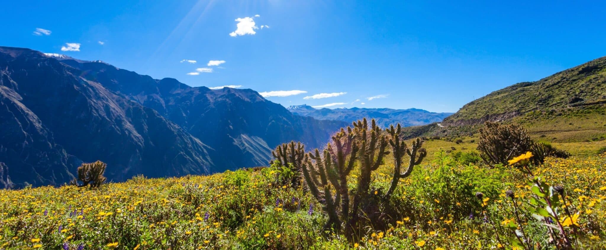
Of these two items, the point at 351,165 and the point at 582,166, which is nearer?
the point at 351,165

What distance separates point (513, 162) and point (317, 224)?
5161 millimetres

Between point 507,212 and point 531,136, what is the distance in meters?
53.6

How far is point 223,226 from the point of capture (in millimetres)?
6668

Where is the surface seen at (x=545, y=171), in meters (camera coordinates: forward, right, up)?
(8.22, 7.97, -1.52)

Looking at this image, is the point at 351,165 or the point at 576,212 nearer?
the point at 576,212

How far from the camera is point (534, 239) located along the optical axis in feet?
10.3

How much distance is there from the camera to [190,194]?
8531 mm

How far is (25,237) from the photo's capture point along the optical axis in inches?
175

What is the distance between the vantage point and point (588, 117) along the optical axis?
50.6m

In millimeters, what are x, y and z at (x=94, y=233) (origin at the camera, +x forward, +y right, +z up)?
(4535, -3772, -1976)

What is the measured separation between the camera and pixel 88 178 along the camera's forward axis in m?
16.9

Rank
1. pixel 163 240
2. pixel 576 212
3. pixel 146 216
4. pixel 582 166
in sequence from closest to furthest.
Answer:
pixel 576 212, pixel 163 240, pixel 146 216, pixel 582 166

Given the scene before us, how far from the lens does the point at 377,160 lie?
7371 millimetres

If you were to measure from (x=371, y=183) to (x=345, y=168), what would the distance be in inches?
93.6

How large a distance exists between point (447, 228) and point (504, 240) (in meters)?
1.48

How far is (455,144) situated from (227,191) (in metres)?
51.6

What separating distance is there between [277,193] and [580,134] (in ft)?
172

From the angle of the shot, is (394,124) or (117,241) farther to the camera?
(394,124)

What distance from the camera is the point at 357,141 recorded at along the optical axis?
7355mm

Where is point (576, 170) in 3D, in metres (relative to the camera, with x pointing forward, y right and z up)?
(7.60, 8.32, -1.39)

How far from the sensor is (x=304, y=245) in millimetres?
4988

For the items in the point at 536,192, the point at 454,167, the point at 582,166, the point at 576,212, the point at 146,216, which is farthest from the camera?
the point at 582,166
